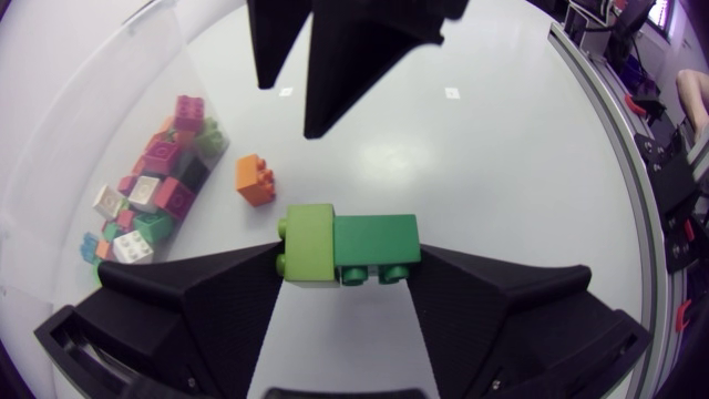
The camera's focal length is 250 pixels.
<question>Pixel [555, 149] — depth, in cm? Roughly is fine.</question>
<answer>18 cm</answer>
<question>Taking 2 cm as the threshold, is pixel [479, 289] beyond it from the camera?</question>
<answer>Yes</answer>
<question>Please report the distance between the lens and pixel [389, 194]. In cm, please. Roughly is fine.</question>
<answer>20 cm</answer>
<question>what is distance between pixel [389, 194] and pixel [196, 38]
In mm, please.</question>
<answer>736 mm</answer>
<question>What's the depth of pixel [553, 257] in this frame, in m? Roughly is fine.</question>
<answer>0.14 m</answer>
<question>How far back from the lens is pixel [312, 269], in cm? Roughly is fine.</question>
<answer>9 cm</answer>
